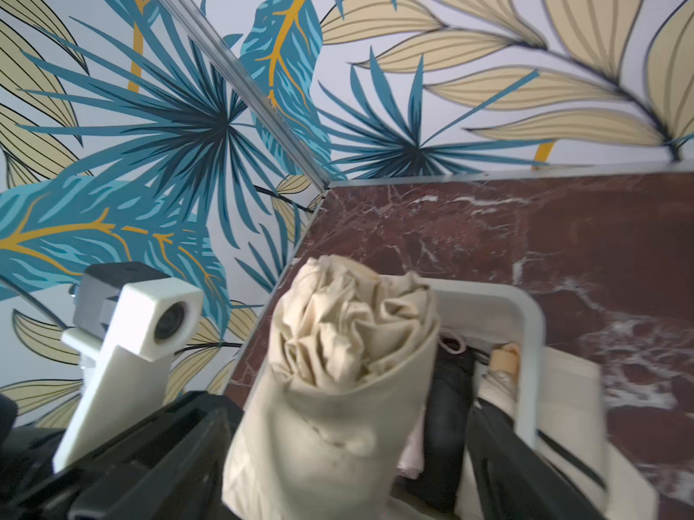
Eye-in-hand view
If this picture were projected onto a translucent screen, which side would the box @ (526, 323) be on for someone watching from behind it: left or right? left
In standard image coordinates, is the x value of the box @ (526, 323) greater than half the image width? yes
